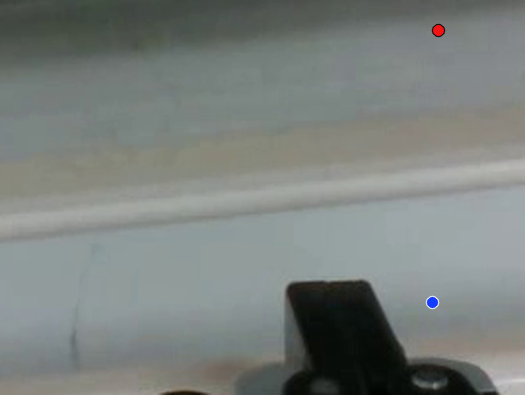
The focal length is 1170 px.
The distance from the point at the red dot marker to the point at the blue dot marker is 121 millimeters.
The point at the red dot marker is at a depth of 481 millimeters.
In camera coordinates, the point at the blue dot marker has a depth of 419 millimeters.
